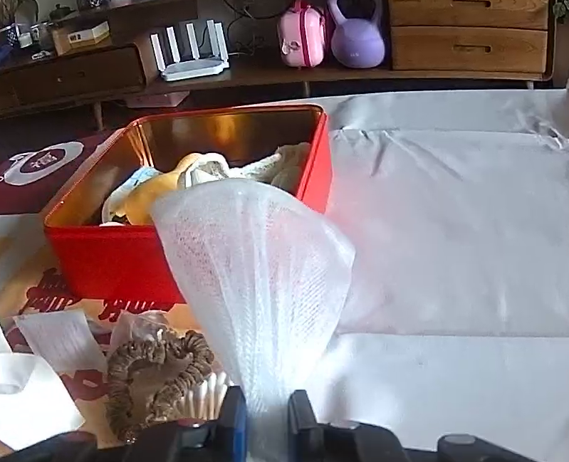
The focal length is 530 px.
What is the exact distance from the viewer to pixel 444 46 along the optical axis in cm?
149.4

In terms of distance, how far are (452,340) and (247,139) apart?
26.5 centimetres

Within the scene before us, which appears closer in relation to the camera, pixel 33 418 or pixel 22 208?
pixel 33 418

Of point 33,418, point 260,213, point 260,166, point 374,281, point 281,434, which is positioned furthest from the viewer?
point 260,166

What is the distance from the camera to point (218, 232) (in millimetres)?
156

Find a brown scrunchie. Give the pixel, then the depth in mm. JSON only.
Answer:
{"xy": [156, 375], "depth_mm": 269}

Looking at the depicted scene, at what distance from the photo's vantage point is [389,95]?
593 millimetres

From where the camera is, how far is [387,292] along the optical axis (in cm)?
32.7

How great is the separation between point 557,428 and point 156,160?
0.41m

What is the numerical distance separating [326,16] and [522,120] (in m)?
1.23

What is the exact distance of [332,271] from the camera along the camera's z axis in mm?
153

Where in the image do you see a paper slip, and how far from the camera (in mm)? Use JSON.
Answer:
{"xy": [63, 336], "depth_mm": 287}

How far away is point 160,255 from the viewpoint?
0.32 meters

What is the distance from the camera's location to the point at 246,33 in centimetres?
189.6

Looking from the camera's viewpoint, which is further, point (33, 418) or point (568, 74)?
point (568, 74)

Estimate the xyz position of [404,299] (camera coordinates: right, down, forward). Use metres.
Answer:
(0.074, 0.041, 0.320)

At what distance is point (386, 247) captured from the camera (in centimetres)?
36.6

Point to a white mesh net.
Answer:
(259, 275)

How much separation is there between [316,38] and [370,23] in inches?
6.97

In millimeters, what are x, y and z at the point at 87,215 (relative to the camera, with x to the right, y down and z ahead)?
(-154, -14, 398)
